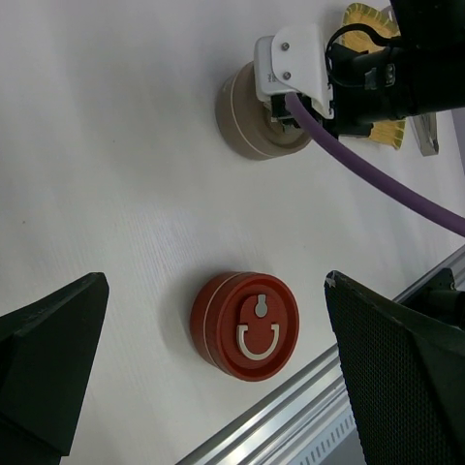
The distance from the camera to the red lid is 40.0 centimeters.
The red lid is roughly 12.3 centimeters across.
